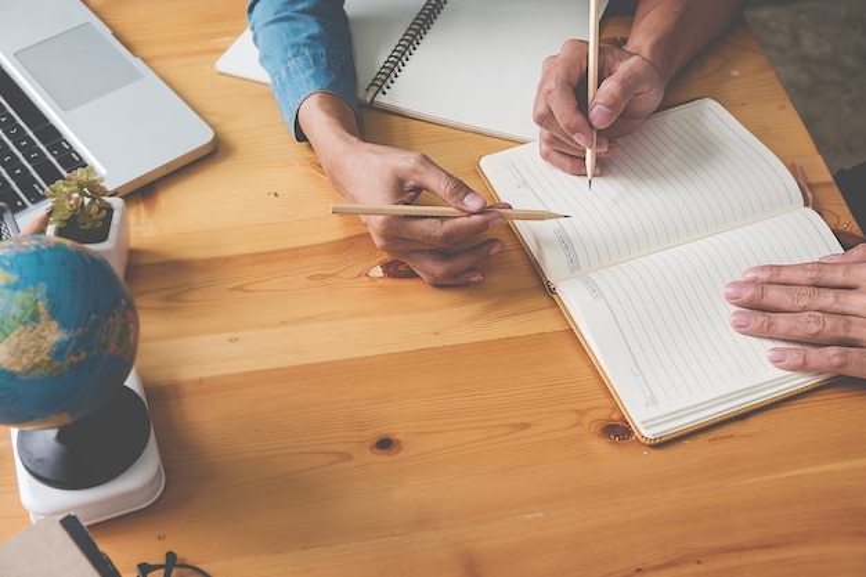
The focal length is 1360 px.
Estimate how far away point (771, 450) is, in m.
0.952
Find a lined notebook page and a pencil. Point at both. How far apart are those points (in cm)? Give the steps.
Lined notebook page: pixel (646, 191), depth: about 106.5 cm
Pencil: pixel (433, 211), depth: about 99.3 cm
Offset across the image: about 16.8 cm
Depth offset = 106.5 - 99.3 = 7.2 cm
Straight-line distance = sqrt(offset across the image^2 + depth offset^2) = sqrt(16.8^2 + 7.2^2) = 18.3 cm
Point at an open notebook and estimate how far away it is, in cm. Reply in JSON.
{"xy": [668, 260], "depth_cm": 102.8}
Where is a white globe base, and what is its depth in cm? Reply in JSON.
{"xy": [100, 496], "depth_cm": 90.2}
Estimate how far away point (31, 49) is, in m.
1.161
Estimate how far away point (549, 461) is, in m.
0.948
